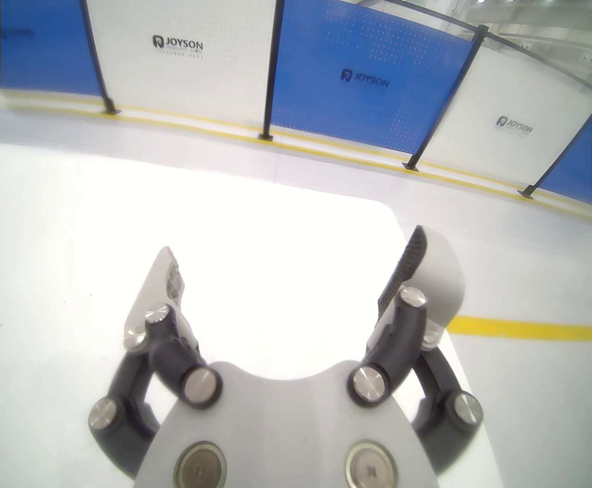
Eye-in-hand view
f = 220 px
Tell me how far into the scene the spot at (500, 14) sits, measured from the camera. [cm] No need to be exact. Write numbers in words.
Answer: One hundred forty-eight centimetres
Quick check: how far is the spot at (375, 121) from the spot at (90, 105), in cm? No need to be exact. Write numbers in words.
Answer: Two hundred fifty-seven centimetres
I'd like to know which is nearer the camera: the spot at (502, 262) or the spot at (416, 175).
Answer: The spot at (502, 262)
